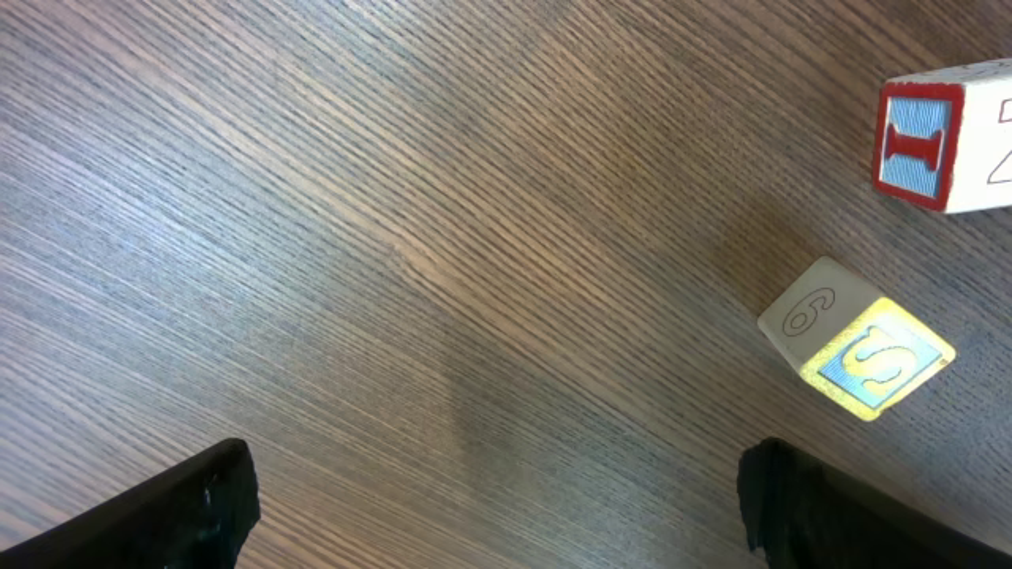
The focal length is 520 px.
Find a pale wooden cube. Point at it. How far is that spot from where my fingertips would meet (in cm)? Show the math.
Where the fingertips would meet: pixel (501, 467), depth ≈ 9.5 cm
Pale wooden cube: pixel (862, 350), depth ≈ 13.5 cm
Ahead = object depth − fingertip depth = 13.5 − 9.5 = 4.0 cm
Right of the fingertips ≈ 9.5 cm
Down from the fingertips ≈ -1.7 cm
Total distance = √(ahead² + right² + down²) = √(4.0² + 9.5² + (-1.7)²) = 10.4 cm
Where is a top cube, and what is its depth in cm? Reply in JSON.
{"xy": [943, 135], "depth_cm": 11.7}
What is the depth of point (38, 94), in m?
0.155
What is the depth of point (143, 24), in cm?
14.5
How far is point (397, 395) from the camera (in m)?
0.189
